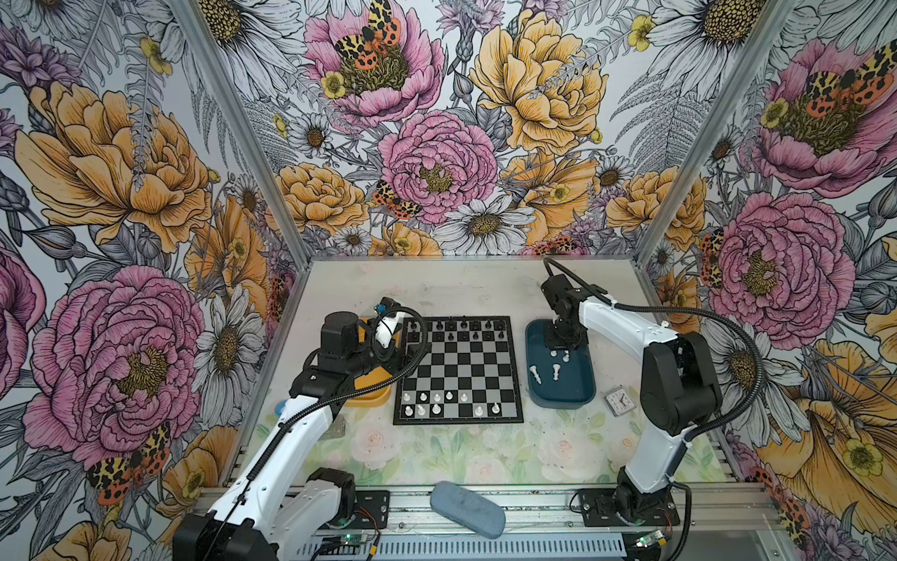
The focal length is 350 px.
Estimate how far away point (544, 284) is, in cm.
81.7
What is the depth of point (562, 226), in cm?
117.9
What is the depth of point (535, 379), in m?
0.941
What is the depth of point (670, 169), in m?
1.024
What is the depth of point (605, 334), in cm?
63.5
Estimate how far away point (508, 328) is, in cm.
103.2
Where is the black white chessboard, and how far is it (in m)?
(467, 375), 0.936 m
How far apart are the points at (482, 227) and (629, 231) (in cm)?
49.5
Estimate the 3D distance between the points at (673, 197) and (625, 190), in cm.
14.1
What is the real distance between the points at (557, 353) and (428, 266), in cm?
51.8
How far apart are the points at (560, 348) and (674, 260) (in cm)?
54.9
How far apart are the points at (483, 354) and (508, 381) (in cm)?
9.9
